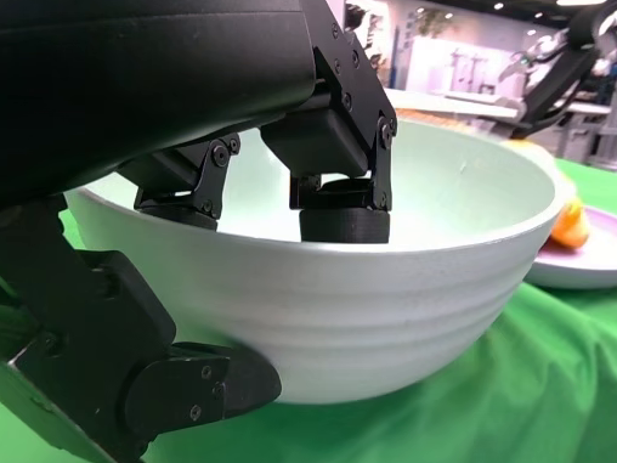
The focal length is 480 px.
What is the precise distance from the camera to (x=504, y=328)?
26.5cm

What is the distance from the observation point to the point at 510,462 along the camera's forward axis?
0.204m

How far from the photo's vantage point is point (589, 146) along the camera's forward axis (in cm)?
271.3

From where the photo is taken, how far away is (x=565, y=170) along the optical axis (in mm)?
733

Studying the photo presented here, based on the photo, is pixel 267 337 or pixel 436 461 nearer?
pixel 267 337

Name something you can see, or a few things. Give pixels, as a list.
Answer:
- bowl (417,297)

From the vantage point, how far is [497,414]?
0.679 feet

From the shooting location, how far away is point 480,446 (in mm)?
197

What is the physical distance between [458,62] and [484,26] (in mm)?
491

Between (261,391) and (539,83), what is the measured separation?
2145 millimetres

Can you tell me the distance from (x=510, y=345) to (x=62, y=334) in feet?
0.776

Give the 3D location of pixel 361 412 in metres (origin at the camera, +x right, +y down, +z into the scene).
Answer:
(0.022, 0.075, 0.197)

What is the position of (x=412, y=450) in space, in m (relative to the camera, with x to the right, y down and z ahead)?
(0.041, 0.086, 0.185)

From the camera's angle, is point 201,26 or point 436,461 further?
point 436,461

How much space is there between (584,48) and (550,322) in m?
2.001

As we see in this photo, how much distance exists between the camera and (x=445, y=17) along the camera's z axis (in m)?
5.354

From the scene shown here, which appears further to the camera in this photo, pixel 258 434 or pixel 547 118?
pixel 547 118

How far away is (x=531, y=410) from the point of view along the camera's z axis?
21.6 cm
